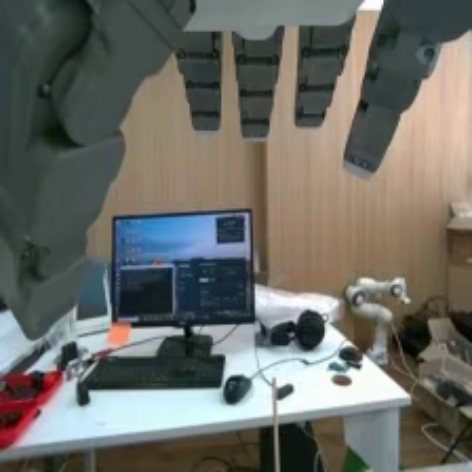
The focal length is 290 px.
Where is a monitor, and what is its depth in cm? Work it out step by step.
Position in the image: (186, 270)
Edges: (111, 276), (250, 272)
Apparent size = √((250 - 111)² + (276 - 272)²) = 139 px
Physical size ≈ 53.5 cm
Depth = focal length · physical size / apparent size = 290 · 53.5 / 139 = 111.6 cm
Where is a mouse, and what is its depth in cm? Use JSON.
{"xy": [237, 386], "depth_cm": 80.7}
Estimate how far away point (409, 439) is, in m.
1.869
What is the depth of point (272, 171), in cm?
262.6
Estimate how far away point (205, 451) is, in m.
1.755
